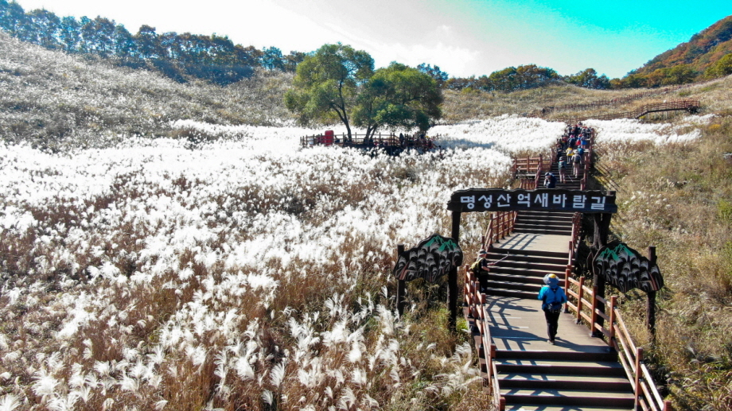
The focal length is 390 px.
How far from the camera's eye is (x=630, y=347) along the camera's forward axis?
7.64m

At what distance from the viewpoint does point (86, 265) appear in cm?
1220

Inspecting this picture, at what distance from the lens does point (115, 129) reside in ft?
111

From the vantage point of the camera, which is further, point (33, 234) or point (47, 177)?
point (47, 177)

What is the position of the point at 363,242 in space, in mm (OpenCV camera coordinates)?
(-84, 1104, 11883)

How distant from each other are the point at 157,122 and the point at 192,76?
39132 millimetres

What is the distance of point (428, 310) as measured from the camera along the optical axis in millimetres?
10445

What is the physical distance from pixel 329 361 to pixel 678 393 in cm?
651

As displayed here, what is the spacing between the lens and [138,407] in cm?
557

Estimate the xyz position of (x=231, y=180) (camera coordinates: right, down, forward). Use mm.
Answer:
(-6730, -1238, 19781)

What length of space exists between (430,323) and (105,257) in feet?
33.1

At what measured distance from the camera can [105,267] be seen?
8.47 meters

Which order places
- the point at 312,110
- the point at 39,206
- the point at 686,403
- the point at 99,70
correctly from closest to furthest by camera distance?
the point at 686,403 < the point at 39,206 < the point at 312,110 < the point at 99,70

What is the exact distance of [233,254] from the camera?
395 inches

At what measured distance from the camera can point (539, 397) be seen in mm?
6840

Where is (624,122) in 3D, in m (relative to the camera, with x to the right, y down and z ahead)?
(23.92, -7.66, 36.50)

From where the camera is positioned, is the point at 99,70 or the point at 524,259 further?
the point at 99,70

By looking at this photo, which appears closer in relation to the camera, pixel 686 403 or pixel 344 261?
pixel 686 403

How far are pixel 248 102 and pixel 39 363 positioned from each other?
57380mm

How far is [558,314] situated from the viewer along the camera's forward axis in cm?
780

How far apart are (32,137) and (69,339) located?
1148 inches

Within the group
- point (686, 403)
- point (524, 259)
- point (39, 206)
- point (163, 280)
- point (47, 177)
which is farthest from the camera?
point (47, 177)

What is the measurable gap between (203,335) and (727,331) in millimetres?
11203
